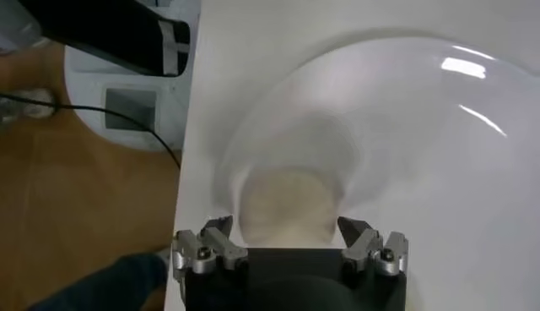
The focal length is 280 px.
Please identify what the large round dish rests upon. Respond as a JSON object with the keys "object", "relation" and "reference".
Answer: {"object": "white plate", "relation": "on", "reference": "white tabletop"}
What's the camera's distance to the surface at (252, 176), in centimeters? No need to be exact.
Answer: ~25cm.
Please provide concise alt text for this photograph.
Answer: Robot gripper over a white plate at a table's edge
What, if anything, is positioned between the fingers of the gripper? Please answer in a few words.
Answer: A pale, rounded object
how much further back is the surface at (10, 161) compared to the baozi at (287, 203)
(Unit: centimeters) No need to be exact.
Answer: ~97cm.
